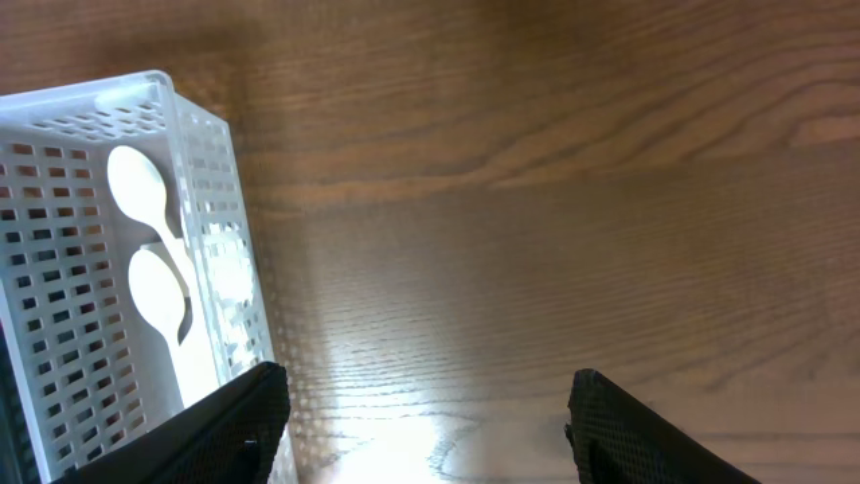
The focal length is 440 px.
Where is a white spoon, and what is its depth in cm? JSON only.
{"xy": [136, 180], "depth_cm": 31.8}
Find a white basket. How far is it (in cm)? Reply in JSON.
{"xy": [88, 354], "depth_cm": 29.5}
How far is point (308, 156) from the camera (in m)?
0.324
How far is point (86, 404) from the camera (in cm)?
28.8
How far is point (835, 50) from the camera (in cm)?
31.1
